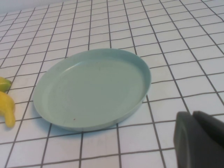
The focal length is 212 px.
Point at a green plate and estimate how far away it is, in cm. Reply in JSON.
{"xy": [90, 89], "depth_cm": 37.1}
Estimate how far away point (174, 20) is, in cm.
52.8
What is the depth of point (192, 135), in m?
0.090
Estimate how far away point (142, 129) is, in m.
0.295
